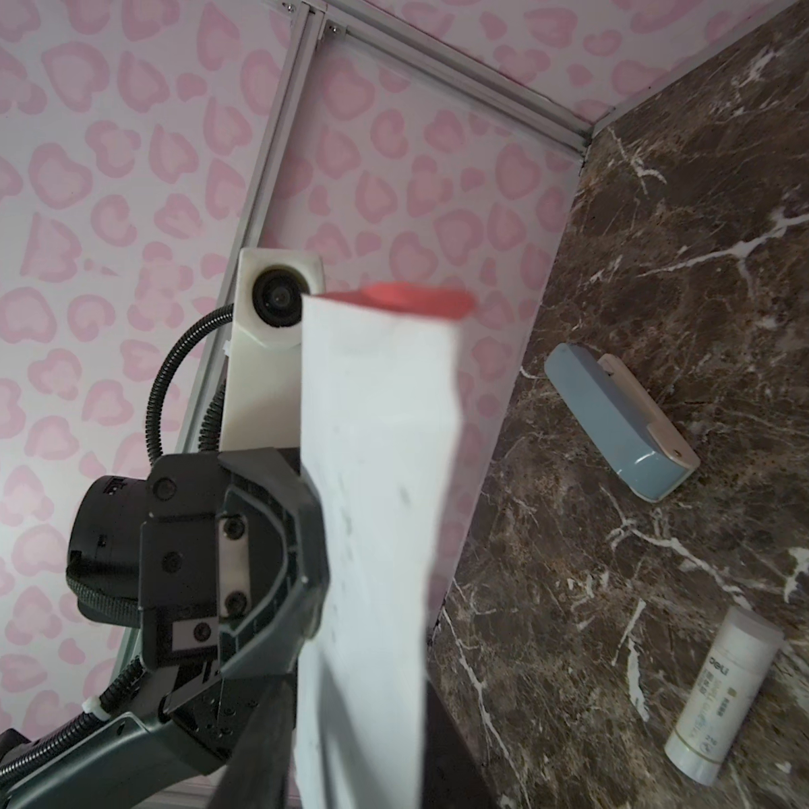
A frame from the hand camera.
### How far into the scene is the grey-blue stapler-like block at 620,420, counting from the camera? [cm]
Estimated at 35.0 centimeters.

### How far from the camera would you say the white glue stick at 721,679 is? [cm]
About 26.3 centimeters.

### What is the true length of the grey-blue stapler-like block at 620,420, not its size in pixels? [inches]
I'd say 5.8 inches.

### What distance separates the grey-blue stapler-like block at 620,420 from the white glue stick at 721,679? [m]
~0.164 meters

